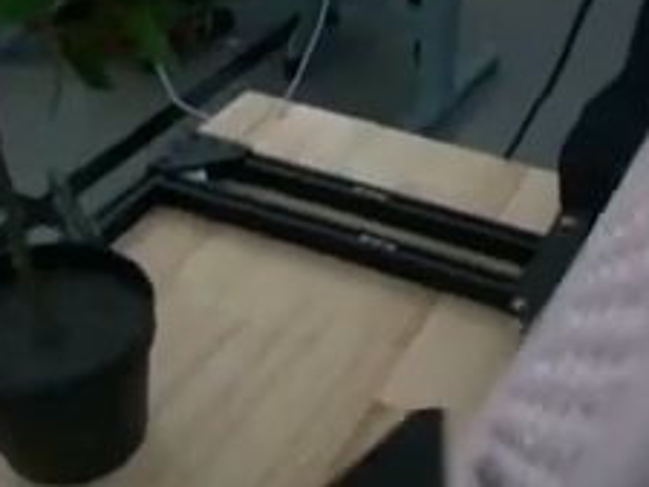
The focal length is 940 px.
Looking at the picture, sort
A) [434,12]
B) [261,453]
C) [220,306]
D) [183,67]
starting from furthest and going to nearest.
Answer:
[183,67], [434,12], [220,306], [261,453]

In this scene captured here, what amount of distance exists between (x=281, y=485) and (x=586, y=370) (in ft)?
1.67

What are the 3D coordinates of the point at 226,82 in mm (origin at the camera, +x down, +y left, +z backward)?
(-485, 283, -2948)

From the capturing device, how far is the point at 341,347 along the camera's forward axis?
2.157 ft

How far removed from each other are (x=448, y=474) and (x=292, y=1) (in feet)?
11.14

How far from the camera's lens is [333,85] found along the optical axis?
2.86 meters

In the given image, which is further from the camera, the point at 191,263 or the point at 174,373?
the point at 191,263

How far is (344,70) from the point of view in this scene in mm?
2934

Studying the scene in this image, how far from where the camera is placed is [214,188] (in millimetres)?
785

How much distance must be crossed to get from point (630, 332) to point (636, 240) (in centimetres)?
1.2

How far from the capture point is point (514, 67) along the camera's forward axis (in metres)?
2.99

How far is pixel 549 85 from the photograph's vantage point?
103.69 inches

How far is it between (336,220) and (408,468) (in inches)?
26.57

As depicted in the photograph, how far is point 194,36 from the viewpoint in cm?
319.4

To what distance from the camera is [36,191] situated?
2.52m

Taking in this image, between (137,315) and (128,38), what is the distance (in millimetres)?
213

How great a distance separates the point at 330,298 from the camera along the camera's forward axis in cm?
70.1

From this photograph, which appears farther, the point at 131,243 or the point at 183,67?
the point at 183,67

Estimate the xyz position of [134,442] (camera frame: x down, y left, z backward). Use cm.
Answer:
(12.0, 11.2, -57.8)

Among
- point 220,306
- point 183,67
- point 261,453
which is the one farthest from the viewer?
point 183,67

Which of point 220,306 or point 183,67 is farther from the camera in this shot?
point 183,67

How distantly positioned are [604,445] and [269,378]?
578mm

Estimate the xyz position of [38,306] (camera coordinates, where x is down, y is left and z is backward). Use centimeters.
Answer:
(3.5, 15.2, -53.5)
